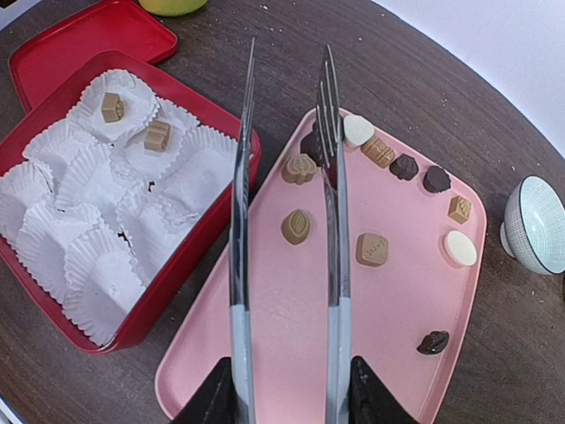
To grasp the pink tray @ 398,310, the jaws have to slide right.
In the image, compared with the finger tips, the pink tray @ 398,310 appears higher.
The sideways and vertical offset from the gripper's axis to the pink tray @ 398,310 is 9.2 cm to the right and 8.4 cm down.
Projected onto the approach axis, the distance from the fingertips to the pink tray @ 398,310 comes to 11.7 cm.
